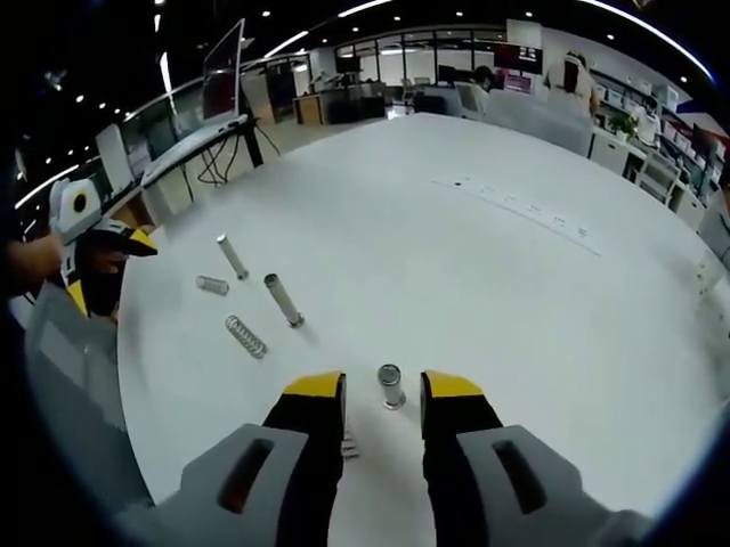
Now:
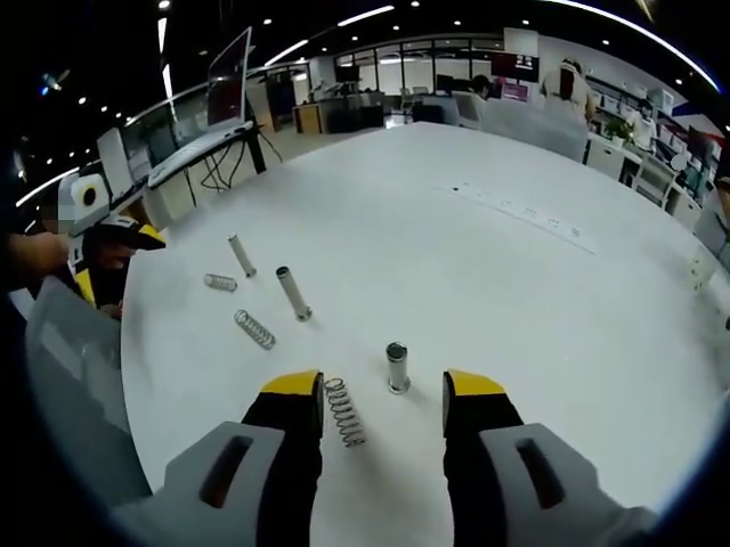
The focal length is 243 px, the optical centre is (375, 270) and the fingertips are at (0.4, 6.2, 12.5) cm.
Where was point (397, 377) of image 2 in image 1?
[392, 395]
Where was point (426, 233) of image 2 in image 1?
[425, 231]
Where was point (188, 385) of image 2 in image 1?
[182, 392]
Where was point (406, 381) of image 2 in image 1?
[401, 396]
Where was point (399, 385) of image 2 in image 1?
[394, 401]
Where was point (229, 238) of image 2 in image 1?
[219, 241]
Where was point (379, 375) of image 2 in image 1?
[373, 388]
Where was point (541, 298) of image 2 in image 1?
[545, 303]
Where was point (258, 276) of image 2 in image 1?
[250, 278]
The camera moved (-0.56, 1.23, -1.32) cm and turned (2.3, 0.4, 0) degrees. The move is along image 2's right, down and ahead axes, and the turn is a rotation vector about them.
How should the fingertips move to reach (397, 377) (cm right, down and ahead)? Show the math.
Same point in image 1: (392, 395)
Lens distortion: too large to triangulate
Depth by eye: about 14.4 cm
Right of the camera: about 1.4 cm
Down from the camera: about 6.9 cm
From the fingertips = (right, down, depth) - fingertips = (1.4, 6.9, 14.4) - (0.4, 6.2, 12.5) = (1.0, 0.7, 1.9) cm
Would closing now pinch that exact spot? no
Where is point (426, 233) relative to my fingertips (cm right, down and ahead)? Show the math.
Same point in image 1: (425, 231)
Lens distortion: small
Corrected for the turn = (425, 231) rotated by (-2.3, -0.4, 0) degrees = (423, 241)
Shift in y = 241 - 233 = 8 px, too small to triangulate
Depth by eye: about 30.1 cm
Right of the camera = (x - centre x) * depth / focal length = (426 - 375) * 30.1 / 243 = 6.3 cm
Down from the camera = (y - centre y) * depth / focal length = (233 - 270) * 30.1 / 243 = -4.6 cm
From the fingertips = (right, down, depth) - fingertips = (6.3, -4.6, 30.1) - (0.4, 6.2, 12.5) = (5.9, -10.8, 17.6) cm
Would closing now pinch that exact spot? no
